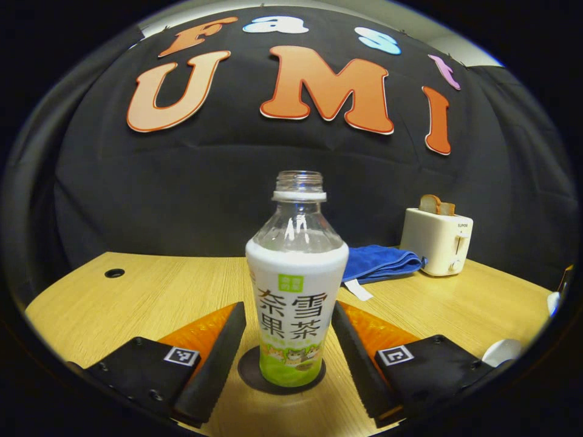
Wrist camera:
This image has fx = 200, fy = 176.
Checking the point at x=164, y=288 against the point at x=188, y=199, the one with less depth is the point at x=164, y=288.
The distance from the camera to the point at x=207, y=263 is 44 cm.
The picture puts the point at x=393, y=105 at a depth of 43 cm.
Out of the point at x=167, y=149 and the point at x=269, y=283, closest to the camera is the point at x=269, y=283.
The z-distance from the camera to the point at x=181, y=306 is 25 cm.
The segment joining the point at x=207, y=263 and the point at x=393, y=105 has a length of 74 cm.
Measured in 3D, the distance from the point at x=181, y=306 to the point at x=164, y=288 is 8 cm.
